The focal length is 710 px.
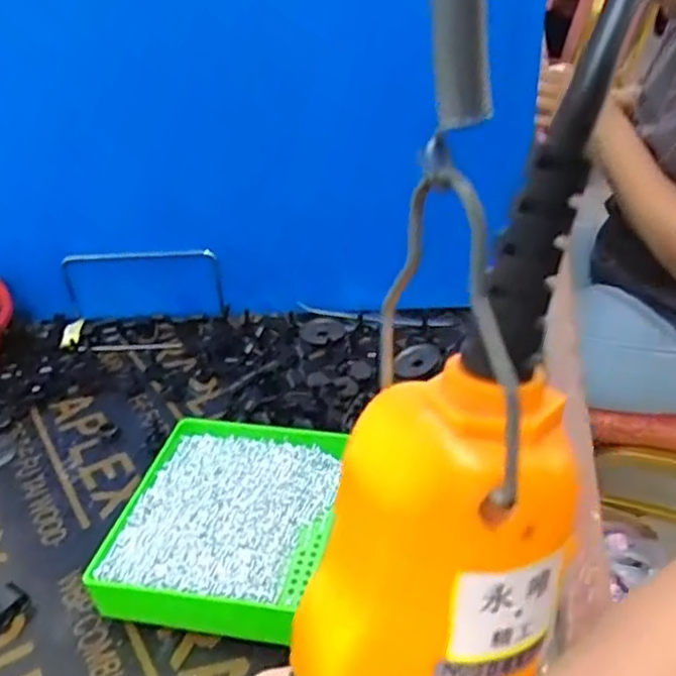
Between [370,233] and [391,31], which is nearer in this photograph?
[391,31]

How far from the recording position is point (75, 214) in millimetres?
653

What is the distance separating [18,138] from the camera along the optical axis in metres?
0.607

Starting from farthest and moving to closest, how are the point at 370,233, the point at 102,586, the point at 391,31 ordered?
the point at 370,233 → the point at 102,586 → the point at 391,31

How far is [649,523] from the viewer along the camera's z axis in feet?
3.337

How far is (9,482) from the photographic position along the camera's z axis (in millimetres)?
527

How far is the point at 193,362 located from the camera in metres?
0.639

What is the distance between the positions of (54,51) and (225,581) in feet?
1.338

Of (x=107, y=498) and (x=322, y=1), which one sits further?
(x=107, y=498)

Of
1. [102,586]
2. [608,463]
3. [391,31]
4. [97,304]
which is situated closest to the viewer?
[391,31]

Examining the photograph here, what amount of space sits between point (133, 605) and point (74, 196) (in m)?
0.388

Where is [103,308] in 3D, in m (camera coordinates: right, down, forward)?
(-0.237, -0.030, 0.715)

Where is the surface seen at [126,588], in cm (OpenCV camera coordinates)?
(-11.7, 13.9, 39.2)

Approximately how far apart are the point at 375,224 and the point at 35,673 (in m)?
0.377

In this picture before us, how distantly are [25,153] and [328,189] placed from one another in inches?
11.08

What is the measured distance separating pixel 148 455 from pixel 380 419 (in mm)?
464

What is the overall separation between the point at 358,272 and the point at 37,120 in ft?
0.979

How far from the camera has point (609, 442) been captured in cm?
101.1

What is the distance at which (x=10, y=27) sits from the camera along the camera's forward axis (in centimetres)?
53.2

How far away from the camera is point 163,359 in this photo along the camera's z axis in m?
0.657

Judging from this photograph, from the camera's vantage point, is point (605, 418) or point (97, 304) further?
point (605, 418)

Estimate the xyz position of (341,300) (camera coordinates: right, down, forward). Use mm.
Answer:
(3, -36, 666)

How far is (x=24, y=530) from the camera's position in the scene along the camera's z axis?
0.486m
